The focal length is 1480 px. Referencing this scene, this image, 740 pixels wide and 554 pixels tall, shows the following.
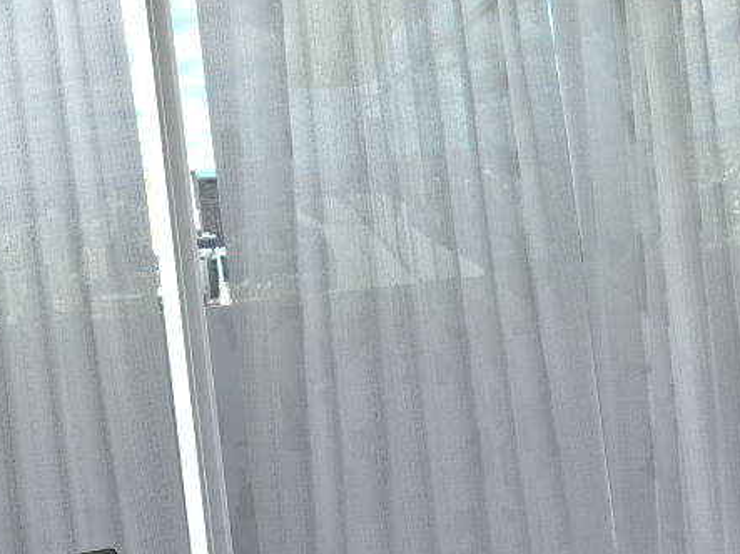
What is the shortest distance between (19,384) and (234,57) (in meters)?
1.03

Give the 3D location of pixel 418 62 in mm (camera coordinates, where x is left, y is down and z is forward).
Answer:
(-130, -593, 4120)

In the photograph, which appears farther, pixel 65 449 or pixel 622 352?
pixel 622 352

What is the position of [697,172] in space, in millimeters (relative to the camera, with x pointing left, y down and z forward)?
(-965, -311, 4544)

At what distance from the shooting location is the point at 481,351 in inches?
166

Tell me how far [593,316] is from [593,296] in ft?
0.19

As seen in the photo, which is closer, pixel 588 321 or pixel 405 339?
pixel 405 339

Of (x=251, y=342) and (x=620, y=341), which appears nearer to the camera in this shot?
(x=251, y=342)

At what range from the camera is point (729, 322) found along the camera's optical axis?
461cm

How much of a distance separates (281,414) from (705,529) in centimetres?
143

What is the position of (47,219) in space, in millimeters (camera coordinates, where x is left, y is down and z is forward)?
(816, -147, 3681)

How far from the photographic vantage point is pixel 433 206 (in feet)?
13.5

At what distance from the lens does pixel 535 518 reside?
14.0 ft

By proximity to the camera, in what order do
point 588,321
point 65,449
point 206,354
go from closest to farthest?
point 65,449 < point 206,354 < point 588,321

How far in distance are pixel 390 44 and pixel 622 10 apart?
73cm

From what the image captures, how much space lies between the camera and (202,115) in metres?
4.06

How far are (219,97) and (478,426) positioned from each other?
3.78 feet

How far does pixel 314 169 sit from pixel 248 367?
565 mm

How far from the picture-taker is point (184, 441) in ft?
12.8

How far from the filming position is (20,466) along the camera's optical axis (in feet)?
11.7

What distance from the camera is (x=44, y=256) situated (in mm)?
3641

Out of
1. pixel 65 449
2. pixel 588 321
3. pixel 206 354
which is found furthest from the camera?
pixel 588 321

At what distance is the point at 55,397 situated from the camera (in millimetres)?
3617
